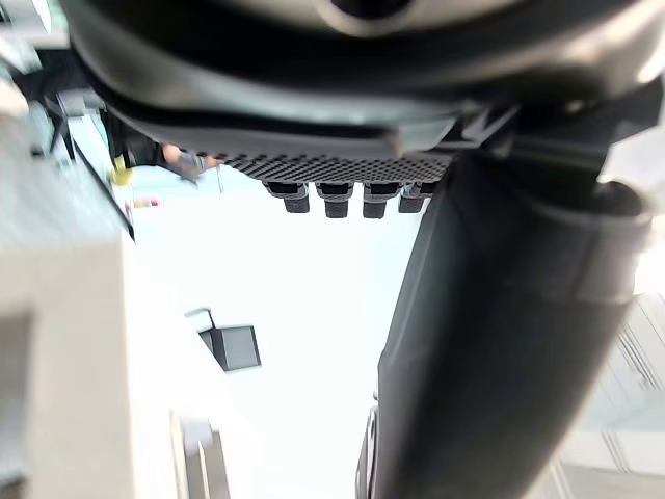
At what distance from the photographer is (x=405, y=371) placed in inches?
2.44

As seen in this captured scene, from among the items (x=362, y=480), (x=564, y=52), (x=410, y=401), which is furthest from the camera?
(x=362, y=480)

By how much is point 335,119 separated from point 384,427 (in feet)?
0.21

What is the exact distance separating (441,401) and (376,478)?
0.04 m

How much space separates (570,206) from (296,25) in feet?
0.14

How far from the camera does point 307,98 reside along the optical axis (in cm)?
4.5

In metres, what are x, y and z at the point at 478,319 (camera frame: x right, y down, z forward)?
(0.021, 0.009, 0.050)

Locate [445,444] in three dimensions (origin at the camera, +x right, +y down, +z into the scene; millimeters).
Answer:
(18, 34, 59)

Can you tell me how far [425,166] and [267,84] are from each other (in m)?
0.04

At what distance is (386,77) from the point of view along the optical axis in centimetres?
4.2

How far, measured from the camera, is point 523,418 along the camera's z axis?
0.05 metres

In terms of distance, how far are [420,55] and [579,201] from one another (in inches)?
1.12

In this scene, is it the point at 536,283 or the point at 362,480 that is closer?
the point at 536,283

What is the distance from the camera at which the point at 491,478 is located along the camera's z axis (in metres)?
0.06

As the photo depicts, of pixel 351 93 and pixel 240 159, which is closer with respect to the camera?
pixel 351 93

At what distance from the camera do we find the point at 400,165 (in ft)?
0.22

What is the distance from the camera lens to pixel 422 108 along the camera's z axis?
0.05m

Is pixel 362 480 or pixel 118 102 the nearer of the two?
pixel 118 102

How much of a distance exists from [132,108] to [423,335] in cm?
6.3

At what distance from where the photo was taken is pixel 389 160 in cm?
6.3

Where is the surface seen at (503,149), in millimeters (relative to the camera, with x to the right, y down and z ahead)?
(23, -17, 47)

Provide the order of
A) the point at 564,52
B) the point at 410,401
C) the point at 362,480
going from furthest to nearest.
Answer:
the point at 362,480, the point at 410,401, the point at 564,52

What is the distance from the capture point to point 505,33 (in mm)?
37
